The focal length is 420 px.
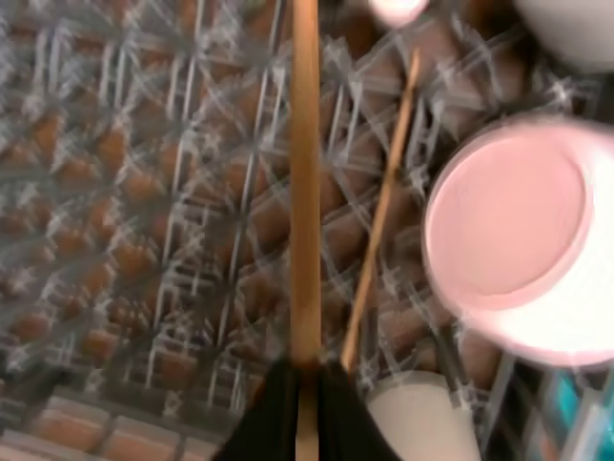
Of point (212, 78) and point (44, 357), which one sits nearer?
point (212, 78)

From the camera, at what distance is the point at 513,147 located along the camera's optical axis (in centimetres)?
18.7

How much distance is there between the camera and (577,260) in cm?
15.6

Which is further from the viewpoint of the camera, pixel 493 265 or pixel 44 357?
pixel 44 357

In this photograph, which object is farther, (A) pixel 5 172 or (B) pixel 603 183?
(A) pixel 5 172

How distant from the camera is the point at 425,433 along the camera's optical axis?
24.3 centimetres

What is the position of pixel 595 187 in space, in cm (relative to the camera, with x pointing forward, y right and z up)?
(15.7, 11.0, 1.6)

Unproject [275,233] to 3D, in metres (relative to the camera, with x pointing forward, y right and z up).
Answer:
(0.294, -0.022, -0.002)

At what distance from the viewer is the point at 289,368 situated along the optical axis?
0.285 feet

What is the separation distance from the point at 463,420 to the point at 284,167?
0.201 metres

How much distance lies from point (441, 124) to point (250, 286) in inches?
6.73

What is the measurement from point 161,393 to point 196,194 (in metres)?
0.158

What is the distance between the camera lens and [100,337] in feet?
1.070

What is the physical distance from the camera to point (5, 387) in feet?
0.970

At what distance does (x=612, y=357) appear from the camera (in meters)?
0.176

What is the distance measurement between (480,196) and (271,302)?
0.540 feet

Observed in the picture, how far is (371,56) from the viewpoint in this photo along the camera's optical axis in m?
0.265

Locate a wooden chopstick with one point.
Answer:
[306, 191]
